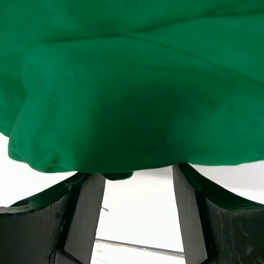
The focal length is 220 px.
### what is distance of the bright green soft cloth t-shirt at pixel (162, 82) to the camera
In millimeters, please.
115 millimeters

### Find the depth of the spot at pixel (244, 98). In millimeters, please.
115 millimeters

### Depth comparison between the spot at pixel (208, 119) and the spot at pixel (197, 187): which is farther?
The spot at pixel (208, 119)

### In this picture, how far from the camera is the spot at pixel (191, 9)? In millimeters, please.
100 millimeters

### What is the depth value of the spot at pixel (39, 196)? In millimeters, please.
86 millimeters

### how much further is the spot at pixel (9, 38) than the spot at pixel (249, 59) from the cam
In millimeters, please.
26 millimeters

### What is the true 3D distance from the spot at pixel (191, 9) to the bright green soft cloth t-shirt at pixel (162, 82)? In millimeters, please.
36 millimeters

